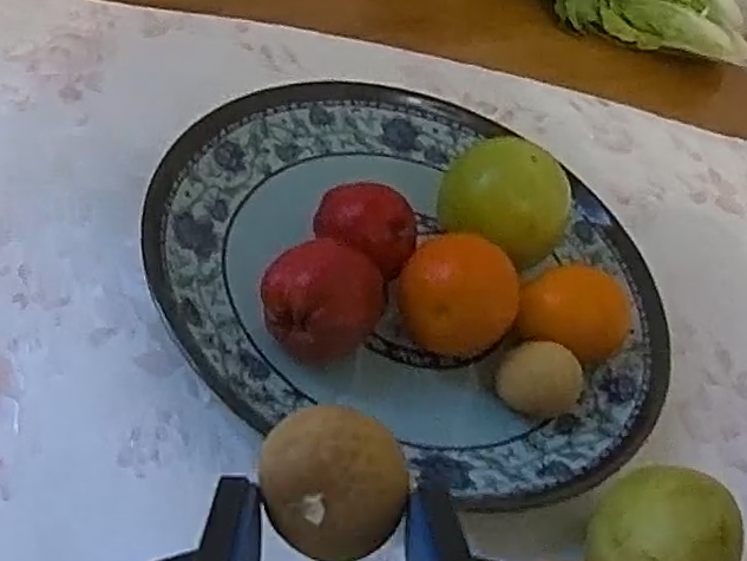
Were the wrist camera rolled upside down about its lens axis, would the green fruit at (666, 529) show up to the right or left of the small brown round fruit at (332, 470)?
left
Trimming the image from the top edge downward, which of the red fruit at (326, 294) or the green fruit at (666, 529) stays visible longer?
the green fruit
In a horizontally flipped copy of this photo, which side of the green fruit at (666, 529) would the small brown round fruit at (332, 470) be on: right or left?
right
